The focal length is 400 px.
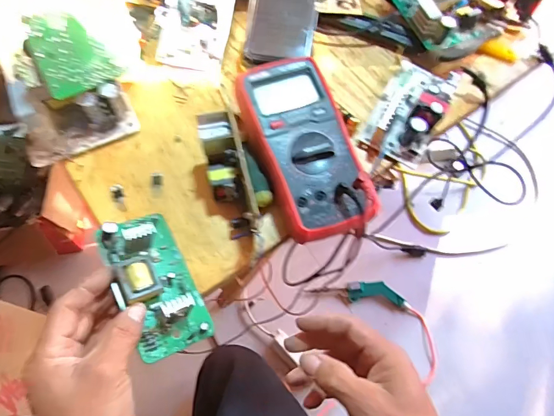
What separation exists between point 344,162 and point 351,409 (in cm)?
21.0

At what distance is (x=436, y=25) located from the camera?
1.461 feet

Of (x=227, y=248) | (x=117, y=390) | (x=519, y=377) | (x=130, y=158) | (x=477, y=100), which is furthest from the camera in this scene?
(x=519, y=377)

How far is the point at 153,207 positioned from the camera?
400mm

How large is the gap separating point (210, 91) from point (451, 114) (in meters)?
0.272

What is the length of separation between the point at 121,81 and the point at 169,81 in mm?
55

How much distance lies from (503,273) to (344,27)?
2.219 ft

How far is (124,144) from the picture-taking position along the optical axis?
1.400 feet

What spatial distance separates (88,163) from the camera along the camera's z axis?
41.5 cm

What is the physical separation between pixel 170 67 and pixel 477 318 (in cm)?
80.2

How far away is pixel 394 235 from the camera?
100.9 cm

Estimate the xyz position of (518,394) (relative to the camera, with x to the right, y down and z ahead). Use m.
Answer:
(0.498, 0.383, 0.829)

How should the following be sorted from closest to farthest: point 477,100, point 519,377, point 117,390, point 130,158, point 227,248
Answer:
point 117,390 → point 227,248 → point 130,158 → point 477,100 → point 519,377

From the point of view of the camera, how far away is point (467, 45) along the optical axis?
1.508 ft

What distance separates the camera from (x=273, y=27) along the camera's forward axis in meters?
0.465

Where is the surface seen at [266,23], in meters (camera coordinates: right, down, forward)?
(-0.012, -0.213, 0.466)

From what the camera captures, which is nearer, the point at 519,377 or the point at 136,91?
the point at 136,91

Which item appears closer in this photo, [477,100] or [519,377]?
[477,100]

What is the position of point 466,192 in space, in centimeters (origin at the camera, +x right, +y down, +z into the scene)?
(47.4, -3.8, 100.8)

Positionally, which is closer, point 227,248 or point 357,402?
point 357,402

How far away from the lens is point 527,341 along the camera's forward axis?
85.0cm

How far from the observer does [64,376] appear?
0.273 meters

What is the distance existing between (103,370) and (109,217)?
16.2cm
